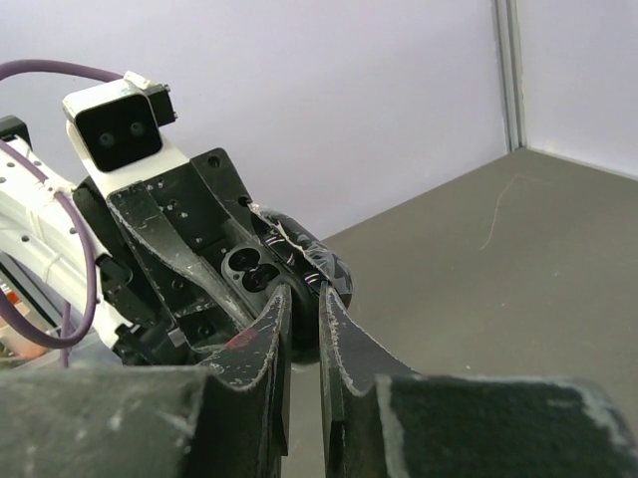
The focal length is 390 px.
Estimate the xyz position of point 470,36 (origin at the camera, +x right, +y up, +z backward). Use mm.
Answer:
(293, 400, -751)

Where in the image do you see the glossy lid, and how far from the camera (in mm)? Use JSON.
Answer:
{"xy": [311, 265], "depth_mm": 156}

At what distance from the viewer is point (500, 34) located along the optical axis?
29.72 inches

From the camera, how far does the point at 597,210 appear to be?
1.908 feet

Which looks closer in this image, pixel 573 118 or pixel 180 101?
pixel 180 101

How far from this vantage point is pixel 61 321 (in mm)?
743

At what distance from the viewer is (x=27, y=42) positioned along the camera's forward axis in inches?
22.19

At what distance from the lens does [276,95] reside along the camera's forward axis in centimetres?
69.4

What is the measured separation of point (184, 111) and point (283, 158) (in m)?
0.19

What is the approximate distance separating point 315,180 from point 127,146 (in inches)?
22.37

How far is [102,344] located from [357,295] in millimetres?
494

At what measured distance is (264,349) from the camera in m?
0.09

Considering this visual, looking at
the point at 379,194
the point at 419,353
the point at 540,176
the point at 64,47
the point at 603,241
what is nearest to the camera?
the point at 419,353

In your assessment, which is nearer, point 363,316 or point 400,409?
point 400,409

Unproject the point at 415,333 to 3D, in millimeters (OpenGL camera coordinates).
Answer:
(124, -118, -504)

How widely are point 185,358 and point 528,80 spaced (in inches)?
31.66

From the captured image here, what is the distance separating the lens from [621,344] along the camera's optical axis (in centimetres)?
39.9

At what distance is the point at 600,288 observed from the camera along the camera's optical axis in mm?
464
